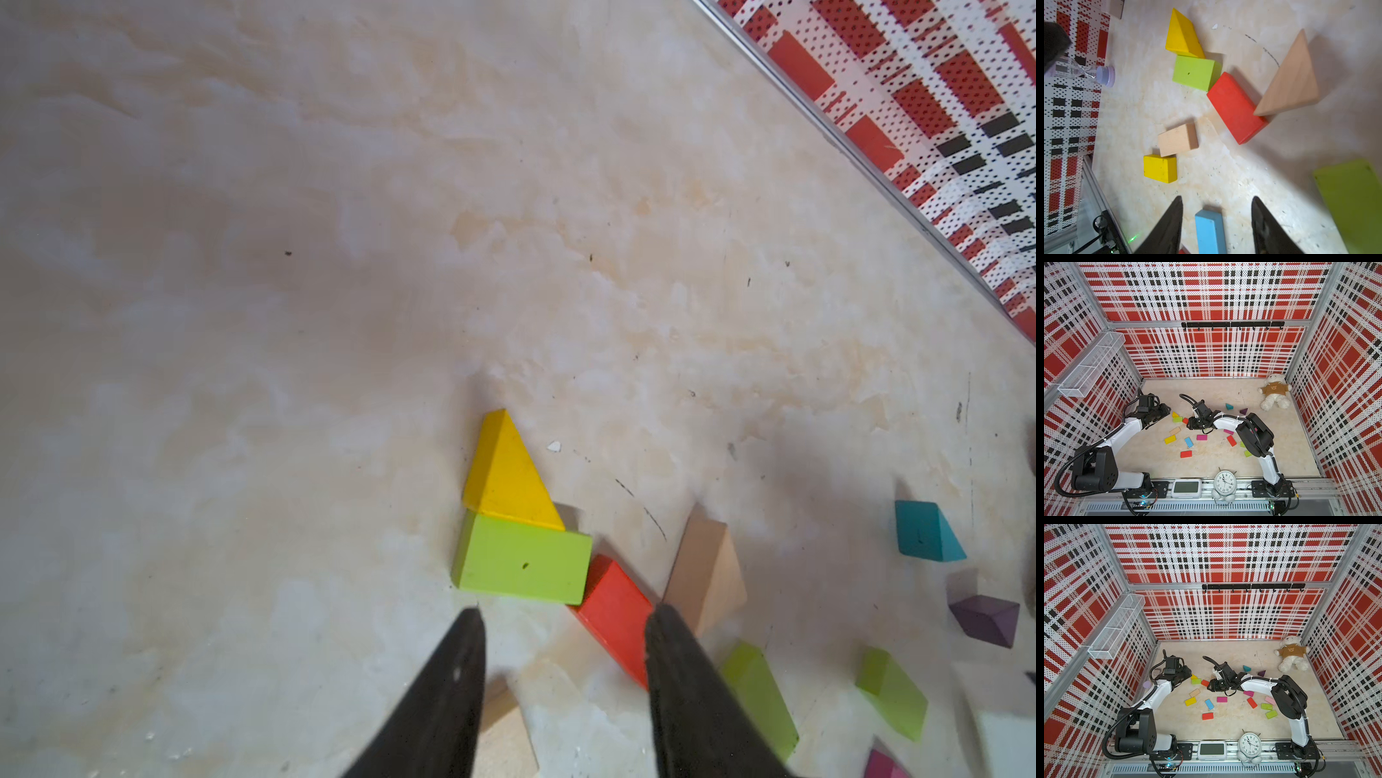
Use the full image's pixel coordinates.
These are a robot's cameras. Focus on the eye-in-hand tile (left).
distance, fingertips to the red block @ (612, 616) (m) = 0.128
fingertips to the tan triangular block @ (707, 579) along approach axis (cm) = 9.9
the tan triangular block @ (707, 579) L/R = right
